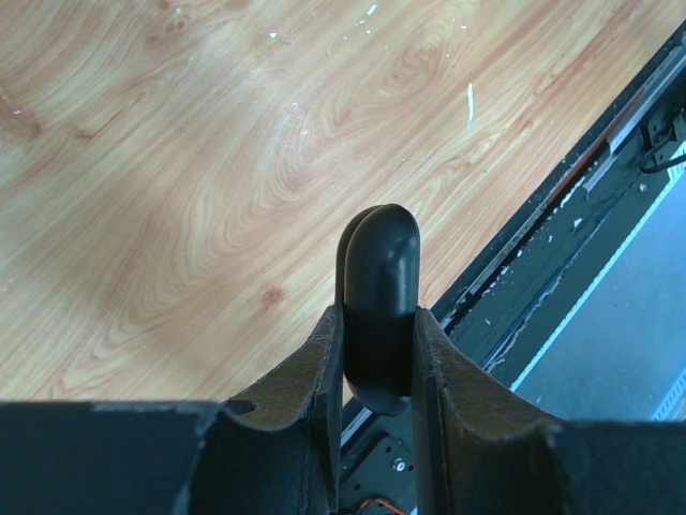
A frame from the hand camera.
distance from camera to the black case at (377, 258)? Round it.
Around 5 inches.
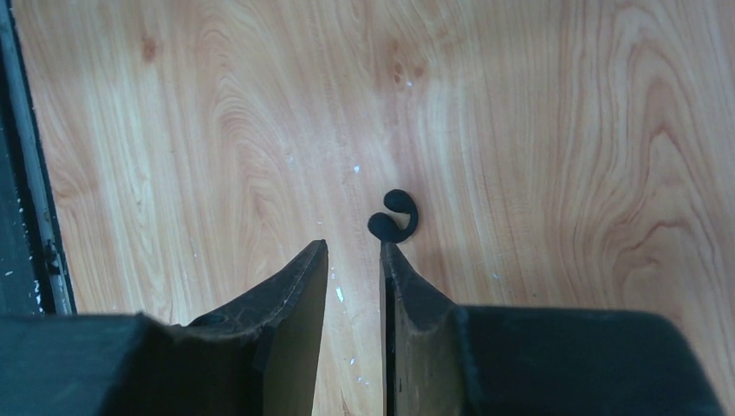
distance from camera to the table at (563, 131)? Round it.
Around 7 inches.
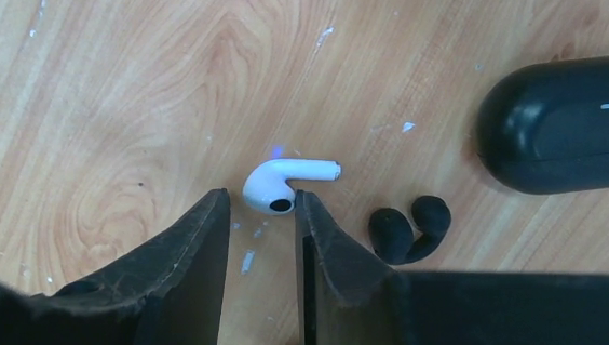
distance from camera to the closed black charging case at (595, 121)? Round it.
Around 5 inches.
